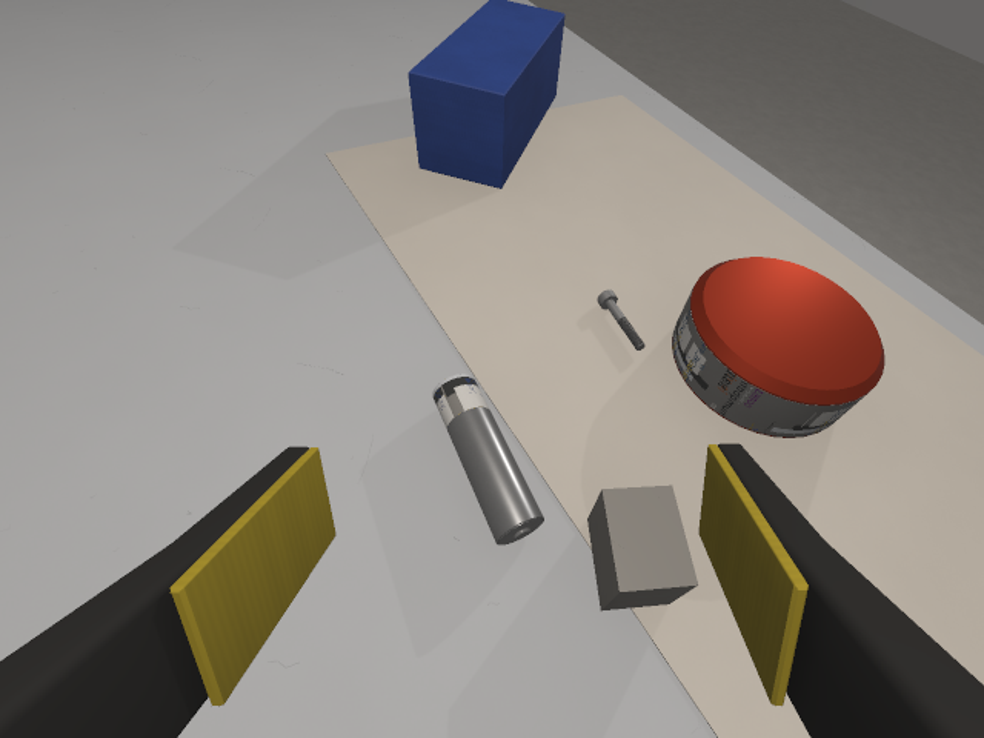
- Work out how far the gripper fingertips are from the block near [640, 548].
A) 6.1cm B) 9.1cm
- A) 6.1cm
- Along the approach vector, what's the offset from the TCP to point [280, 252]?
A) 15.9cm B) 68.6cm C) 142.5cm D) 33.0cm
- A) 15.9cm
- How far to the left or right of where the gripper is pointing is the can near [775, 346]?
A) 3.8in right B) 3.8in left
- A) 3.8in right
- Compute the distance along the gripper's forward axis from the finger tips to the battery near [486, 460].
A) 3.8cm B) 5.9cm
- B) 5.9cm
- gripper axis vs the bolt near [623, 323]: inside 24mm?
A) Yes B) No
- B) No
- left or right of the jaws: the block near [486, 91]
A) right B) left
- B) left
